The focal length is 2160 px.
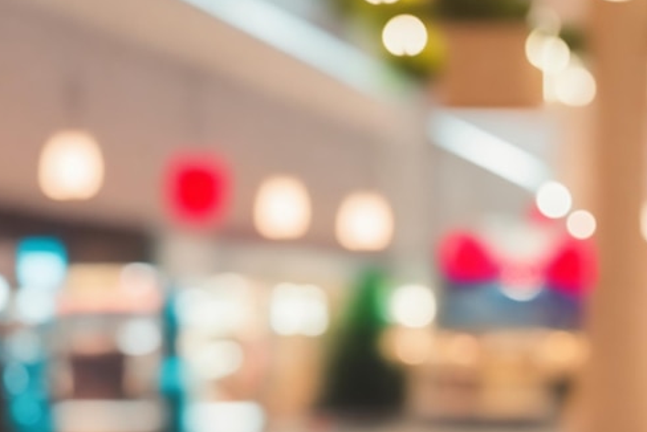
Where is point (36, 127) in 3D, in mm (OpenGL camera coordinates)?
(-1906, 585, -14392)

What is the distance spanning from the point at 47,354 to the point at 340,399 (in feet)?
19.1

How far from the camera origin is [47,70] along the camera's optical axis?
1461 centimetres

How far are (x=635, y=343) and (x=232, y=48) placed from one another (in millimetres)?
6384

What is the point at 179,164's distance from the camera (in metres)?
15.2

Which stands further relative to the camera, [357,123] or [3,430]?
[357,123]

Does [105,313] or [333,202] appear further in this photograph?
[333,202]

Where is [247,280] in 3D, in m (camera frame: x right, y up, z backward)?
(-0.70, -0.59, -19.94)

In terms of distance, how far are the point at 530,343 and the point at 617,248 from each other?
786cm

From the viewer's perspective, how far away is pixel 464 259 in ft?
66.1

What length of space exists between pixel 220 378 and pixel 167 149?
4.13 metres

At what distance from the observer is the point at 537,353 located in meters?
19.3

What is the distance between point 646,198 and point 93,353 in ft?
22.1

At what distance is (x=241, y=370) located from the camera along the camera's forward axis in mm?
20300

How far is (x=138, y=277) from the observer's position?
17136 mm

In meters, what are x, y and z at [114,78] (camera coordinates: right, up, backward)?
(-1.52, 1.00, -15.74)

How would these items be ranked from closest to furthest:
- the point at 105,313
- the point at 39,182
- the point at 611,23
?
the point at 611,23
the point at 39,182
the point at 105,313

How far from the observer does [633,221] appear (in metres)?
11.6

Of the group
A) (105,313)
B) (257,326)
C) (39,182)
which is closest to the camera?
(39,182)

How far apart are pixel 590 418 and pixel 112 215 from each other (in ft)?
17.8

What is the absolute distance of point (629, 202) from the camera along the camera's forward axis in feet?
38.3

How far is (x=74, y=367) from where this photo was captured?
57.0 ft

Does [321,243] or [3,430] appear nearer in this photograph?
[3,430]
